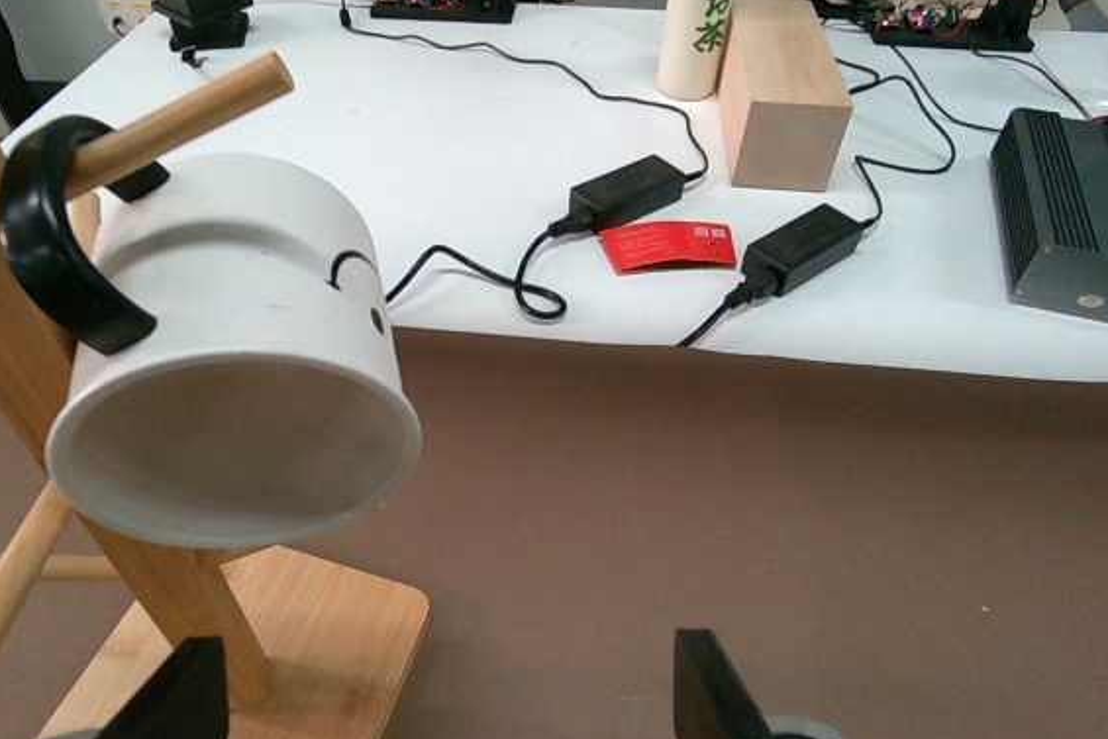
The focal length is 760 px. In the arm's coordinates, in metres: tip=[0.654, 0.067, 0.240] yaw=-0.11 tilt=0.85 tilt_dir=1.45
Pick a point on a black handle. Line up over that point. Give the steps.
Black handle: pixel (53, 271)
Going straight down, the gripper lands: below the picture
Offset right in the picture ≈ -0.086 m
Offset up in the picture ≈ 0.060 m
Picture right, in the arm's axes = (cos(yaw), sin(yaw)) = (cos(-0.11), sin(-0.11)) = (0.994, -0.110)
Picture up, in the arm's axes = (-sin(yaw), cos(yaw)) = (0.110, 0.994)
Move = offset right × picture right + offset up × picture up = -0.086 × (0.994, -0.110) + 0.060 × (0.110, 0.994) = (-0.079, 0.069) m
Goal = tip + move = (0.654, 0.067) + (-0.079, 0.069) = (0.575, 0.136) m
Distance to move = √((-0.079)² + 0.069²) = 0.105 m
Lined up to begin with (within 0.02 m)? 0.105 ≥ 0.02, so no
